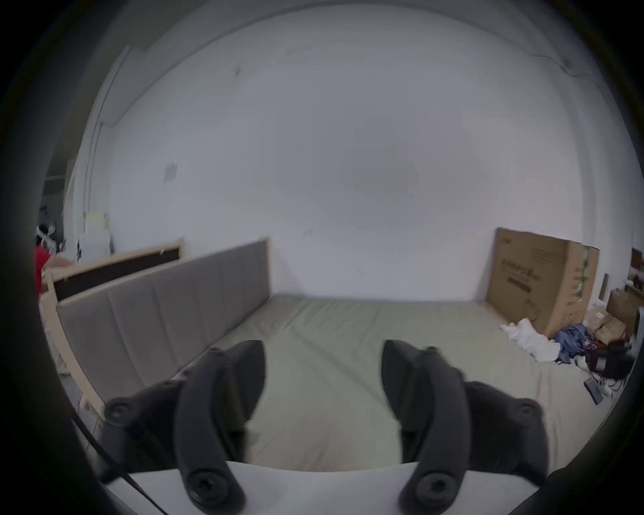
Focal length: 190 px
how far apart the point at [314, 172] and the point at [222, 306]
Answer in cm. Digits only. 88.6
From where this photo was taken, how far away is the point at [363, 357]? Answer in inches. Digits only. 24.3
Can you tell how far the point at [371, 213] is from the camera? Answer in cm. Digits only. 105.8
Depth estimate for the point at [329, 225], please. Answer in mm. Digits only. 1122
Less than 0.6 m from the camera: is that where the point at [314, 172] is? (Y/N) N
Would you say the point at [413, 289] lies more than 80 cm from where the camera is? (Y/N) Y
